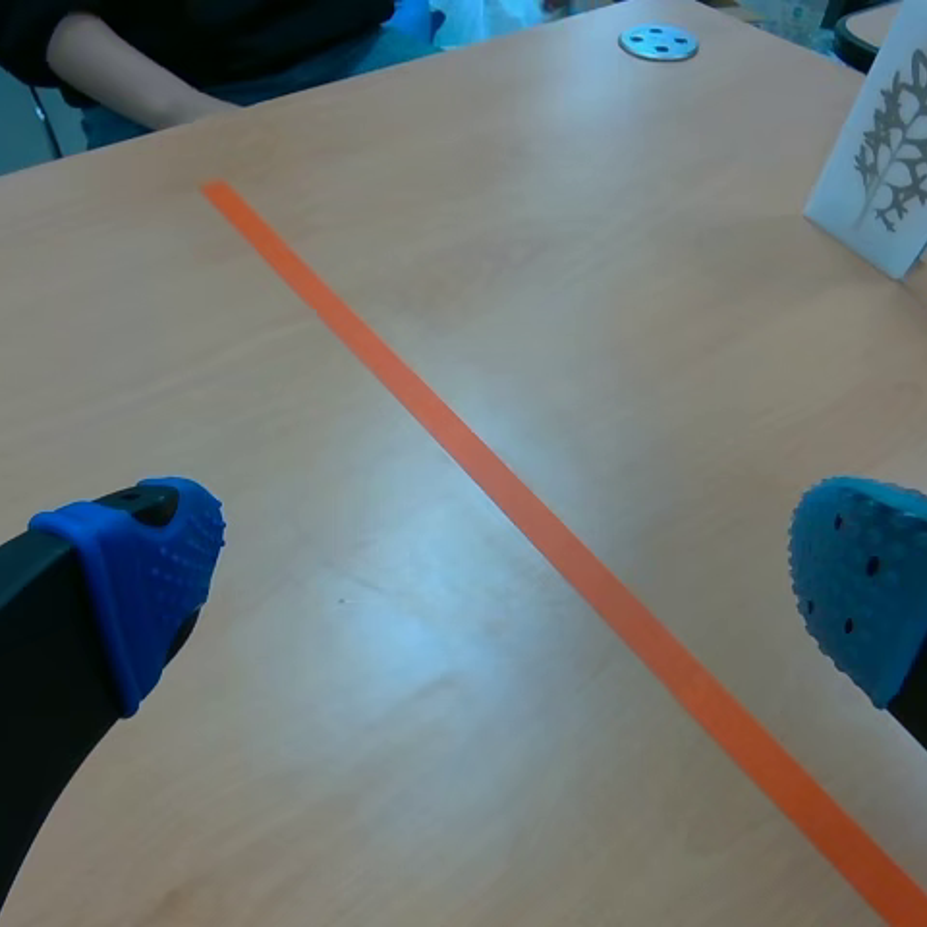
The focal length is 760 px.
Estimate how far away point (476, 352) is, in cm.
45.0
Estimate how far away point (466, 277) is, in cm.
49.5
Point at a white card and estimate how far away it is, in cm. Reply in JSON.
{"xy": [904, 134], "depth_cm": 47.0}
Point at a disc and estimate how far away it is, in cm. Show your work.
Position in the image: (657, 41)
Endpoints: (618, 43), (698, 43)
Span in pixels = 698 − 618 = 80 px
Real span ≈ 7.8 cm
Depth = focal length × real span ÷ span in pixels = 760 × 7.8 ÷ 80 = 74.1 cm
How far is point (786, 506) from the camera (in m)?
0.38
